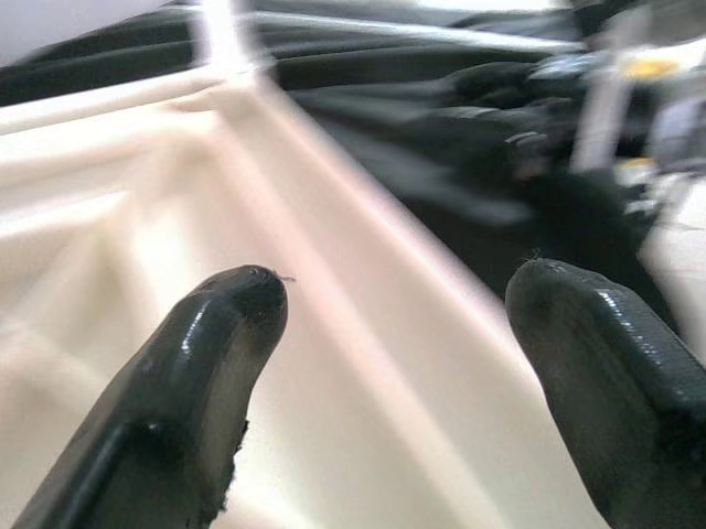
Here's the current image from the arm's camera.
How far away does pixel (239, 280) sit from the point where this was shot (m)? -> 0.086m
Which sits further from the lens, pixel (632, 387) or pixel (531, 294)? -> Pixel (531, 294)
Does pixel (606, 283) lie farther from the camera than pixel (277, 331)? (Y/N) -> N
